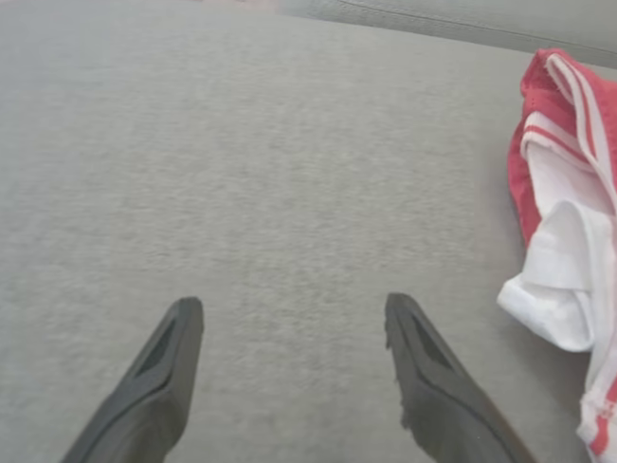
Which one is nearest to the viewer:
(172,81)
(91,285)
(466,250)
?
(91,285)

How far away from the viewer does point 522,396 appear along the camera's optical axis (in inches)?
5.73

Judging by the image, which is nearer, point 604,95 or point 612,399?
point 612,399

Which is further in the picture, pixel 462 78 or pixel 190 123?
pixel 462 78

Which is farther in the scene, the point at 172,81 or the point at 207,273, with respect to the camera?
the point at 172,81

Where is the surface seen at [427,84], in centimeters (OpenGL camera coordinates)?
(7.1, 8.7, -28.8)

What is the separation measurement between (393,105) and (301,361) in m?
0.167

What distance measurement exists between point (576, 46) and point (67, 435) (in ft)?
2.045

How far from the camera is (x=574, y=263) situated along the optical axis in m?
0.153

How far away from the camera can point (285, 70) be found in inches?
11.01

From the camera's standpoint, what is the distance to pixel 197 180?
0.644 ft

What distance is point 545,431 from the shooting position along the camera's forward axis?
5.47 inches

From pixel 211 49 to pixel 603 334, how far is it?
25.7 cm

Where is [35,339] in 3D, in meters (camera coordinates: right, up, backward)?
(-0.085, -0.033, -0.138)

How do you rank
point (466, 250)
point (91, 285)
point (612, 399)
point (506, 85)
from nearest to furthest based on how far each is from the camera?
point (612, 399), point (91, 285), point (466, 250), point (506, 85)

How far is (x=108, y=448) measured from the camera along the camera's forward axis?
6.4 centimetres

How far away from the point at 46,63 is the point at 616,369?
302 mm

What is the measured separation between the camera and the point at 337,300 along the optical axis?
6.36 inches

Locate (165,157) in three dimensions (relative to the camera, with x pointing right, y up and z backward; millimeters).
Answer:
(-63, 32, -205)

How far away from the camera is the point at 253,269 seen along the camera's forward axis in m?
0.167

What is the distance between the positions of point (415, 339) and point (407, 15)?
0.524 metres

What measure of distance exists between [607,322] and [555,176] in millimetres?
64

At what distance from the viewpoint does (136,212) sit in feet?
0.589
